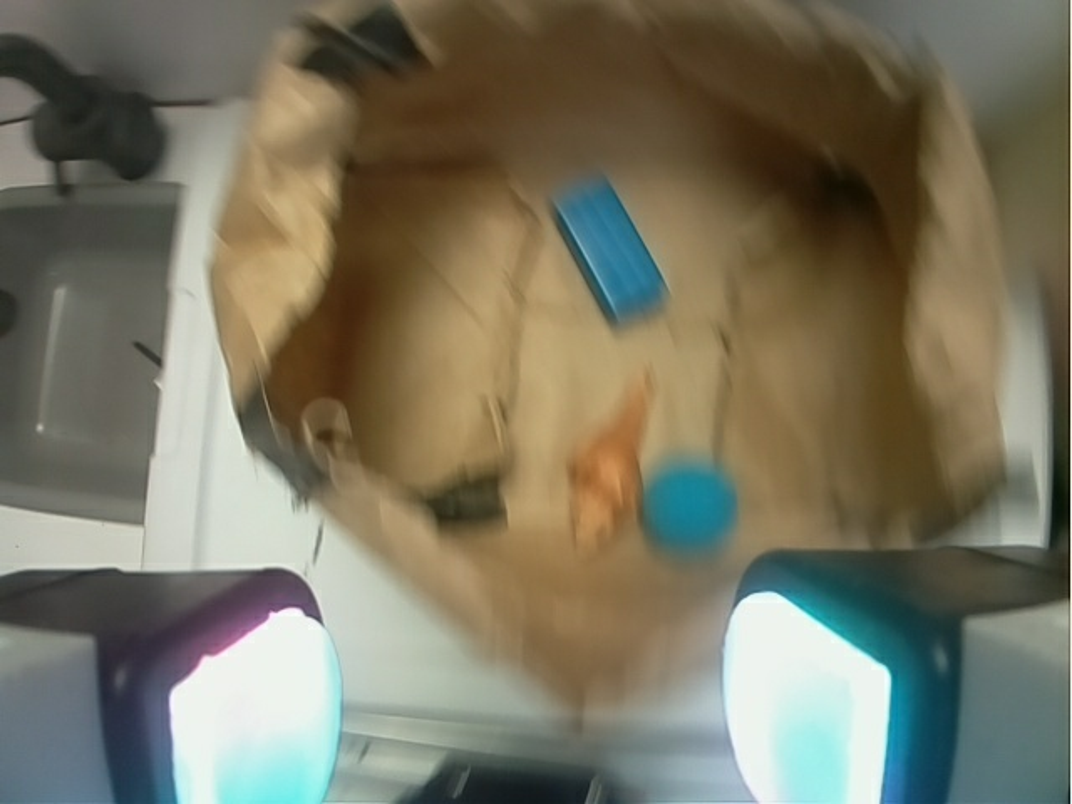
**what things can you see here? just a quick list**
a blue block, an orange shell-like object, a round teal object, a brown paper container, a sink, a faucet and gripper fingers

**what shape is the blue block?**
it's a rectangular block.

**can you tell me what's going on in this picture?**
a blurry view looks down into an open brown paper bag or box with a few small objects inside, with a sink off to the left and two glowing gripper fingers at the bottom.

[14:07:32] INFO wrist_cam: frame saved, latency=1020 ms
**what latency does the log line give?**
1020 ms

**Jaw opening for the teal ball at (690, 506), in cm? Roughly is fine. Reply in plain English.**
Around 4 cm across.

